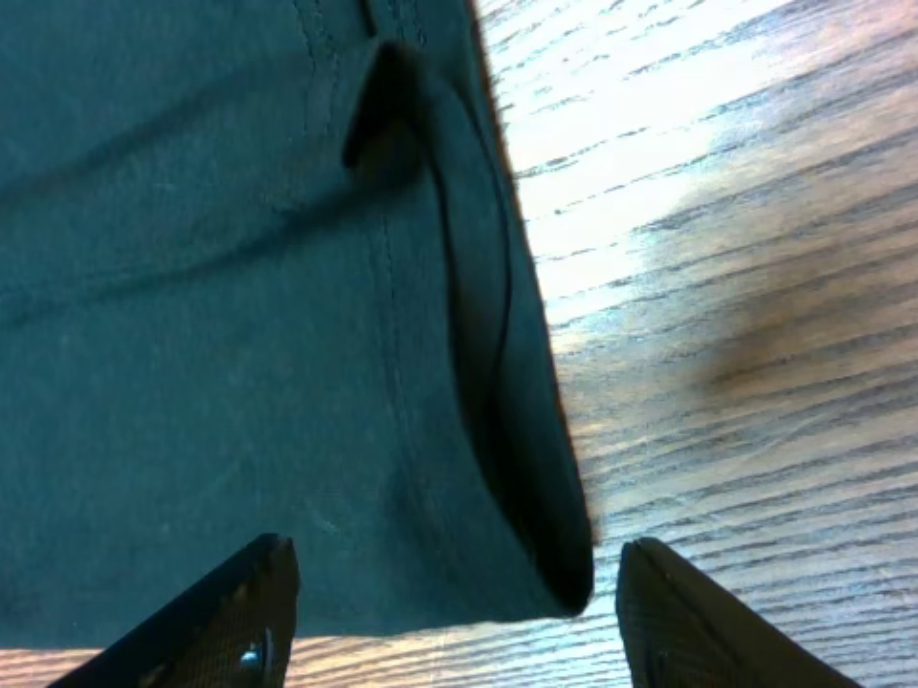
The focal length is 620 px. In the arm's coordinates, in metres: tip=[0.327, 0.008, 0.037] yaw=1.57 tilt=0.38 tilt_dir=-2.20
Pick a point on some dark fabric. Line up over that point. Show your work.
Dark fabric: pixel (199, 350)
Going straight down, the gripper lands at: (521, 455)
Offset right in the image: about -0.088 m
Offset up in the image: about 0.017 m
Image right, in the arm's axes = (cos(yaw), sin(yaw)) = (cos(1.57), sin(1.57)) = (0.001, 1.000)
Image up, in the arm's axes = (-sin(yaw), cos(yaw)) = (-1.000, 0.001)
Move = offset right * image right + offset up * image up = -0.088 * (0.001, 1.000) + 0.017 * (-1.000, 0.001) = (-0.017, -0.088) m
New position = tip + move = (0.327, 0.008) + (-0.017, -0.088) = (0.310, -0.080) m
Length of the move = sqrt((-0.017)^2 + (-0.088)^2) = 0.090 m
Already lined up (within 0.02 m)? 0.090 >= 0.02, so no
